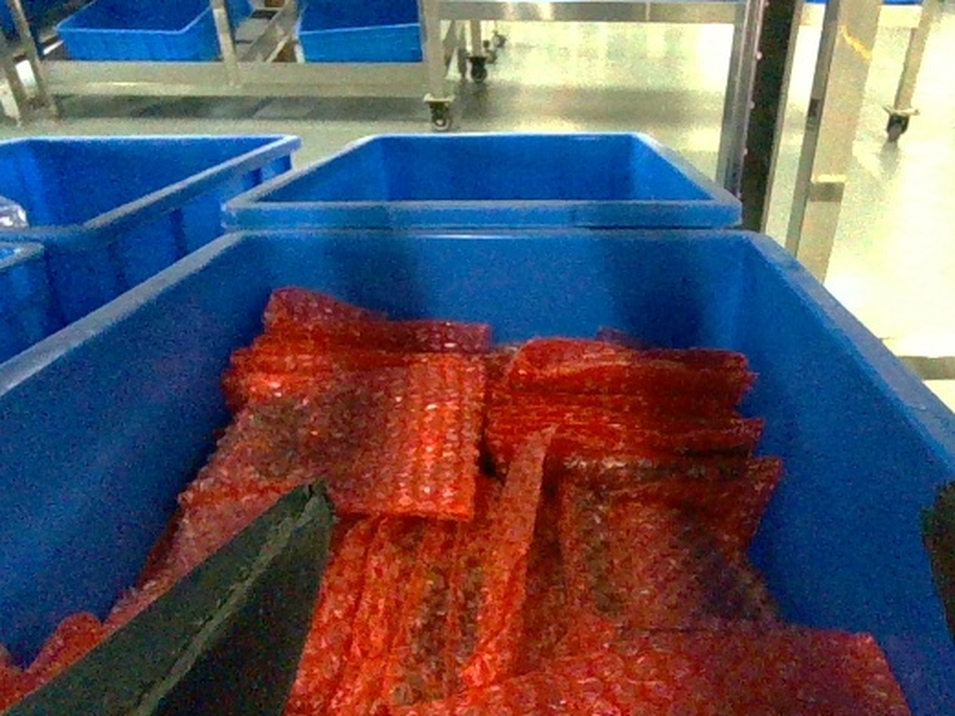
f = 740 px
Is the large blue crate at <87, 432> still farther away than 26 cm along the line the tool tip is pointing?
Answer: no
Estimate how far the large blue crate at <87, 432> sits to the left or right of the gripper tips. Report lengths in cm. A rough figure will do.
Answer: left 21 cm
